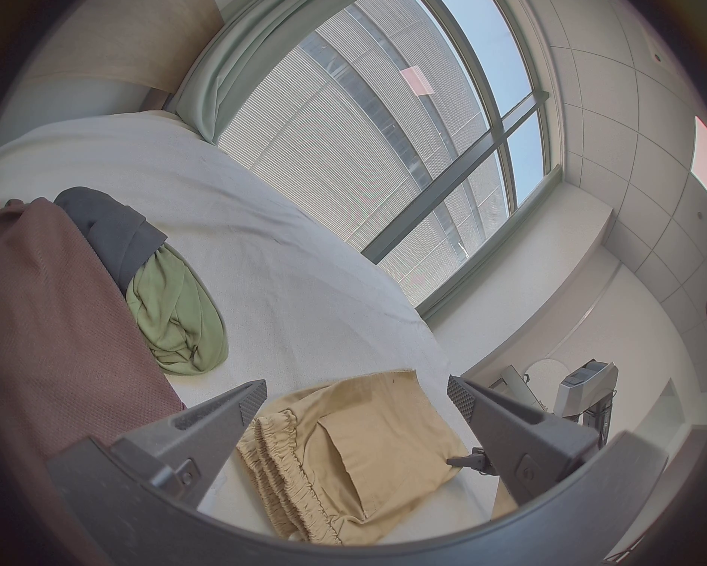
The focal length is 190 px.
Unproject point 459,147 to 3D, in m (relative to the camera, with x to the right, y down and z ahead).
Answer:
(0.849, -1.084, 1.236)

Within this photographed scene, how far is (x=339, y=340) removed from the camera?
1.283 feet

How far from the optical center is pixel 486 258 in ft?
6.191

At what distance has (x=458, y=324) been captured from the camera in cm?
192.8

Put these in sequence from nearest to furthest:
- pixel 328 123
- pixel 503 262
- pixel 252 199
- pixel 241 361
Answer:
pixel 241 361 → pixel 252 199 → pixel 328 123 → pixel 503 262

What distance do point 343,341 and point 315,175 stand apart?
3.395 feet

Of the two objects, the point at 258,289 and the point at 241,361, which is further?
the point at 258,289

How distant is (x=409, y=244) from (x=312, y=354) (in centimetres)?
148.7

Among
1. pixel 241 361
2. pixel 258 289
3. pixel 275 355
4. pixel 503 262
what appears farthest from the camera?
pixel 503 262

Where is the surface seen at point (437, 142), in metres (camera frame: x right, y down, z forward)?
(0.621, -1.036, 1.172)

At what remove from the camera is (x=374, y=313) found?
2.200 feet

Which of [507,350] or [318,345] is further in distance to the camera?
[507,350]

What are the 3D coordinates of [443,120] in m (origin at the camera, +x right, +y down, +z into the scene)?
(0.652, -1.178, 1.066)

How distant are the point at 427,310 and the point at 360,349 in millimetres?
1848

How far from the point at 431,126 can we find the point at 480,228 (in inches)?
47.75

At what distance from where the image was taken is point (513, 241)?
178.0 centimetres

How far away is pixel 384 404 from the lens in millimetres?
312

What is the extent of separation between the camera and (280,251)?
0.468 m

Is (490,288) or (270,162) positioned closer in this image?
(270,162)

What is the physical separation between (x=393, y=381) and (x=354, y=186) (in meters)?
1.171

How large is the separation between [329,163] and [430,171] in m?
0.798

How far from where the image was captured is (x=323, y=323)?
15.38 inches

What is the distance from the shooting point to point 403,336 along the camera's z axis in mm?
732
